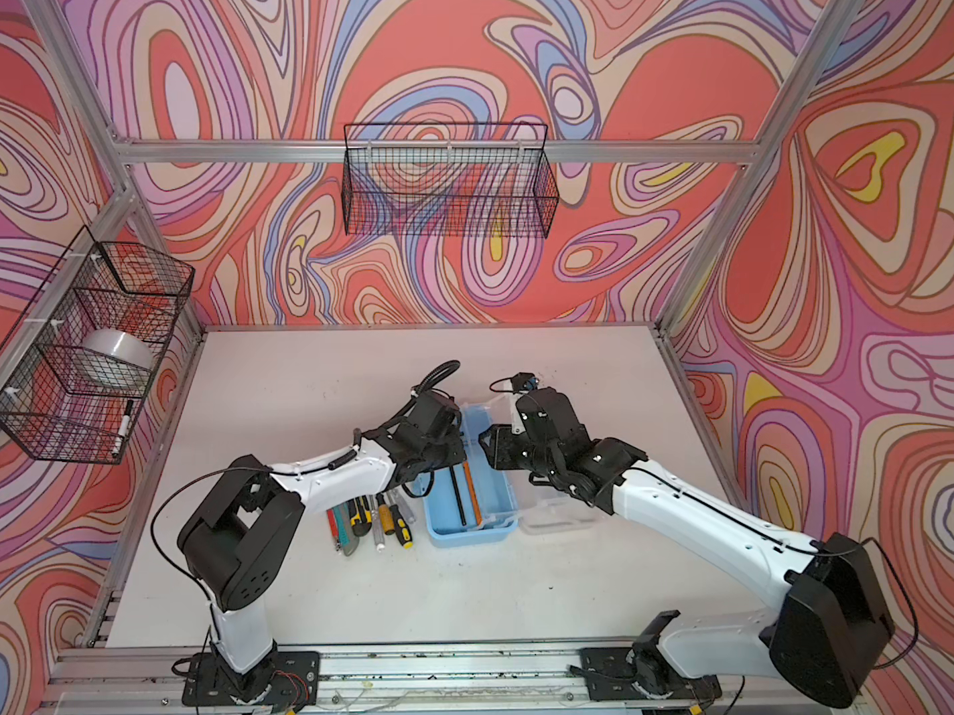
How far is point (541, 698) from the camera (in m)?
0.73
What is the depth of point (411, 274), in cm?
117.2
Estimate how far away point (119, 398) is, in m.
0.75
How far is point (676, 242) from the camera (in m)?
1.11
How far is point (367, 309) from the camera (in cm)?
124.4
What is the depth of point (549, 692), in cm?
73.5
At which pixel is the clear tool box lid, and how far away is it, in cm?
(550, 508), 81.5 cm
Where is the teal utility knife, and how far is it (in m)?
(348, 537), 0.878 m
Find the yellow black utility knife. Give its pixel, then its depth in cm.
(361, 523), 88.9 cm
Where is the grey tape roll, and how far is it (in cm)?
(123, 357), 73.2 cm
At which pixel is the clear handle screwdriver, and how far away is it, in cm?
(402, 505), 91.8 cm
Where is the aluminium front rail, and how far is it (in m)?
(456, 699), 0.737 m
